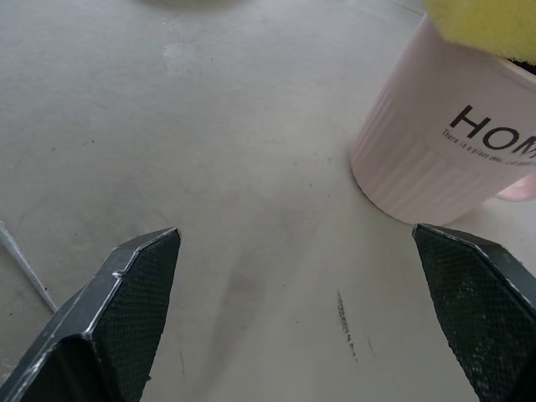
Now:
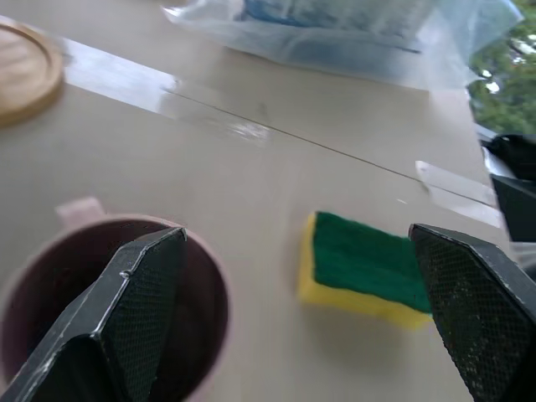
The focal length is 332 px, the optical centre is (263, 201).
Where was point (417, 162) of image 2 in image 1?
out of view
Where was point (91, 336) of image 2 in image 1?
on the gripper
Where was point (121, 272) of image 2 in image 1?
on the gripper
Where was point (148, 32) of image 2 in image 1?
out of view
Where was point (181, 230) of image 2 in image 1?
on the gripper
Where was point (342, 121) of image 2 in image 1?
out of view
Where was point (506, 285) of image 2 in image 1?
on the gripper
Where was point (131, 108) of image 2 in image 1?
out of view
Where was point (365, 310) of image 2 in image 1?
out of view
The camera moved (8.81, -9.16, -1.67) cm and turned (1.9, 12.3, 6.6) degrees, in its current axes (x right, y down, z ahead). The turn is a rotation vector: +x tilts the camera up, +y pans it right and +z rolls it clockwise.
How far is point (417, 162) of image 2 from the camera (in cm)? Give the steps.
In image 1: out of view, so can't triangulate
Depth ≈ 35.4 cm
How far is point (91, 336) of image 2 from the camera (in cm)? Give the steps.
In image 1: it moves with the camera, so can't triangulate
Depth ≈ 5.5 cm
